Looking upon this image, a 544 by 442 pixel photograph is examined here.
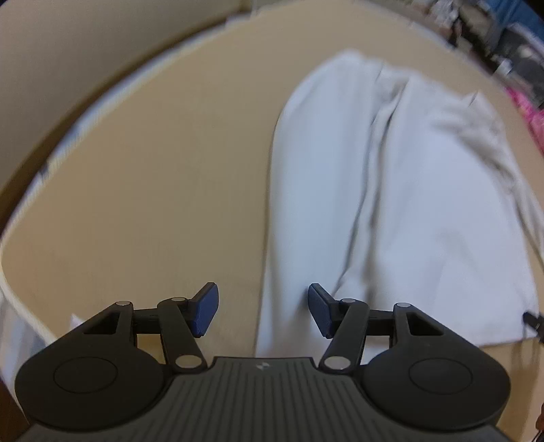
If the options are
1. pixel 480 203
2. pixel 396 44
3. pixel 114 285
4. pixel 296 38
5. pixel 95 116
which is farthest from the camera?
pixel 396 44

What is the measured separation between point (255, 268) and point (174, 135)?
0.154m

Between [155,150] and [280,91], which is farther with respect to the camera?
[280,91]

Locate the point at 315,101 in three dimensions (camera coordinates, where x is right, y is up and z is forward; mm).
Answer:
(53, 141, 252)

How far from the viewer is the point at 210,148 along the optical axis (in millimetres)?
225

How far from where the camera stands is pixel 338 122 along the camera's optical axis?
0.800 feet

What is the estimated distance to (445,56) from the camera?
56.9cm

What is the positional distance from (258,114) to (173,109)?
94mm

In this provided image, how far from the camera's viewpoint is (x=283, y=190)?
0.205 meters

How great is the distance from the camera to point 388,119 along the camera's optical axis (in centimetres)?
24.6

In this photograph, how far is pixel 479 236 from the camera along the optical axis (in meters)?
0.172

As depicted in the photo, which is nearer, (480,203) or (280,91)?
(480,203)

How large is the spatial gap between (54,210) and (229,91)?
0.233 meters

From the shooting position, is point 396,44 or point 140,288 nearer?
point 140,288

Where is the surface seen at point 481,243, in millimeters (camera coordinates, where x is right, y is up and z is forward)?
(197, -14, 170)

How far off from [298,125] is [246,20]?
1.248ft

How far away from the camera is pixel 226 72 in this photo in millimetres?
286

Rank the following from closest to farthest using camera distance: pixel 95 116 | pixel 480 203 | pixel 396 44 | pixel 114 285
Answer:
pixel 114 285 → pixel 480 203 → pixel 95 116 → pixel 396 44

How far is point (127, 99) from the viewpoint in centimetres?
24.7

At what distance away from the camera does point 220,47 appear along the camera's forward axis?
1.057 feet

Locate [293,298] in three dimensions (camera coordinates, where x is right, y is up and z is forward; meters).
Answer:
(0.018, -0.048, 0.169)

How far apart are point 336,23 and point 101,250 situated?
0.692 metres

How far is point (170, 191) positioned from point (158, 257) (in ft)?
0.192
